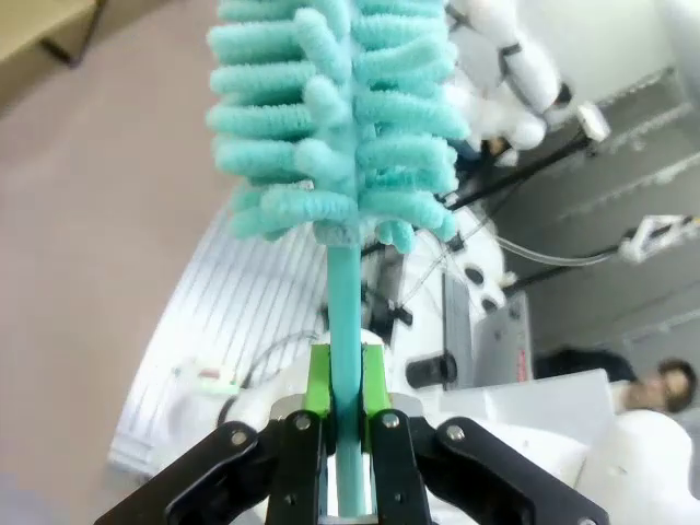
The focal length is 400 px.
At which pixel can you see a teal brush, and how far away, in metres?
(329,109), 0.087 metres

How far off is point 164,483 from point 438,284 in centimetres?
112.7

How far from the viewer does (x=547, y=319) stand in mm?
2709

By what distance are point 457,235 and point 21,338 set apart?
1.242 m

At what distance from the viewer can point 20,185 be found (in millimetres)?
417

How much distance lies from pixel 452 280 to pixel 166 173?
0.898 meters

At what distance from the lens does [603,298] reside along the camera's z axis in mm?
2420

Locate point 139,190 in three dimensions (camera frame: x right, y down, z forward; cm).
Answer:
(-33.6, -12.4, 56.4)

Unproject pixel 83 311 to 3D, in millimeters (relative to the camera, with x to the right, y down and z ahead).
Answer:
(-358, 57, 448)

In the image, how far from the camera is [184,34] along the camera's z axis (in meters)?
0.738

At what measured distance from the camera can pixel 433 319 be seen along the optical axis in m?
1.089

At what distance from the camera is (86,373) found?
1.392 feet

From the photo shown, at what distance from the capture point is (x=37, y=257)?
0.417 meters

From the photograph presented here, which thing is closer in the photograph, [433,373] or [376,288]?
[433,373]

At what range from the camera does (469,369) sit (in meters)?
1.122

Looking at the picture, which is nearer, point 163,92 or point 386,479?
point 386,479

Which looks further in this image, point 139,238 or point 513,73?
point 513,73

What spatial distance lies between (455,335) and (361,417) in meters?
1.056
